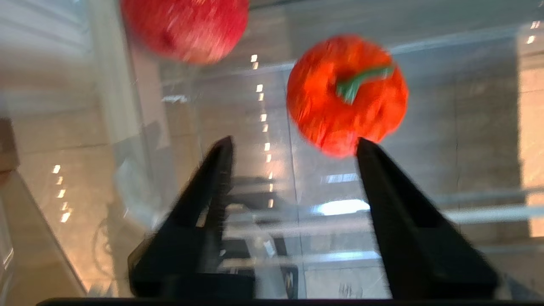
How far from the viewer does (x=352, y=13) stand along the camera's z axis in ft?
0.86

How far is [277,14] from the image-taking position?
27.1 cm

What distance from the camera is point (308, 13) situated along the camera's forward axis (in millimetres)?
268

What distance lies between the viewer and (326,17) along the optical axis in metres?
0.27
